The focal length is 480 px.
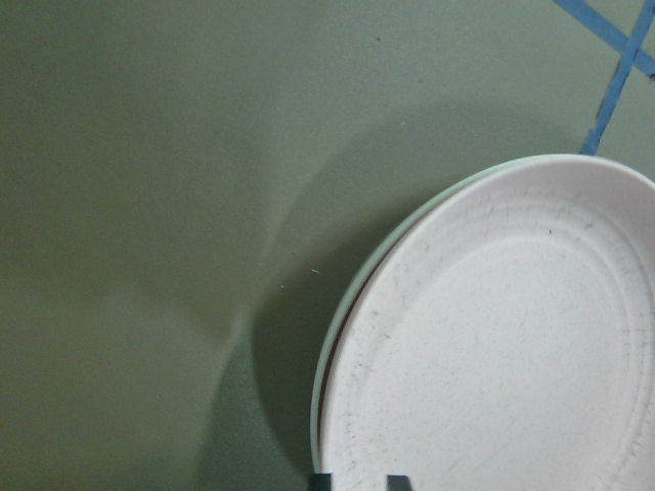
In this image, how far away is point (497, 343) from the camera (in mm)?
226

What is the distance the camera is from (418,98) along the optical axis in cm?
21.0

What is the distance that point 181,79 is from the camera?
179 mm

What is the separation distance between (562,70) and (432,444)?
7.49 inches

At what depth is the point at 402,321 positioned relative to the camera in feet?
0.68

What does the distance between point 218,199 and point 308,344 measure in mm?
74

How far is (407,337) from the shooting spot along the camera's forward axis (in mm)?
208

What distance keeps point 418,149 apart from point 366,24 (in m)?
0.06

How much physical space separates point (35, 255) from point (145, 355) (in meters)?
0.06

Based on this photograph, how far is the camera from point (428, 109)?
0.698 feet

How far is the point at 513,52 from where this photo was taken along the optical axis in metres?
0.22

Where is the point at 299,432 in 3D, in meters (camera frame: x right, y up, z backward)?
(-0.013, -0.083, -0.216)

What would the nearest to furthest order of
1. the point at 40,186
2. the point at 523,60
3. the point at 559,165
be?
the point at 40,186
the point at 559,165
the point at 523,60

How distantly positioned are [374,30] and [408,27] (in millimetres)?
16

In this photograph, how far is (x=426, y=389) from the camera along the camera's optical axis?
21.5cm

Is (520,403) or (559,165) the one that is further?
(520,403)

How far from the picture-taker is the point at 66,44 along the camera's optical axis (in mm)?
166

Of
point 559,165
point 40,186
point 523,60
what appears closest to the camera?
point 40,186

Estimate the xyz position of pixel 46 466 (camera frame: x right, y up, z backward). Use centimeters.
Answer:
(-11.0, -8.6, -18.5)

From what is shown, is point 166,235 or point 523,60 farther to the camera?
point 523,60

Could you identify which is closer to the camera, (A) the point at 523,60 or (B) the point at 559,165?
(B) the point at 559,165

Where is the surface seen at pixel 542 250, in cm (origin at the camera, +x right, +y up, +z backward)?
(10.3, -0.1, -22.7)

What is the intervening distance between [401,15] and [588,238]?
5.47 inches
